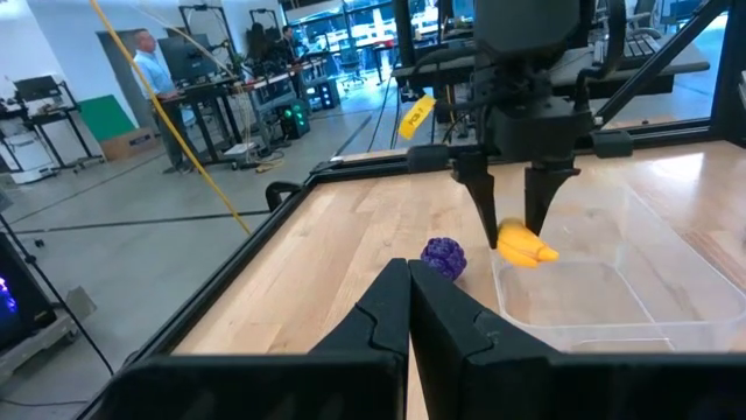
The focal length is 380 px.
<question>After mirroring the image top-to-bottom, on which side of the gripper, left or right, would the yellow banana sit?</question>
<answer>Right.</answer>
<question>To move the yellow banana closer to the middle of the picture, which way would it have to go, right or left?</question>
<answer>Left.</answer>
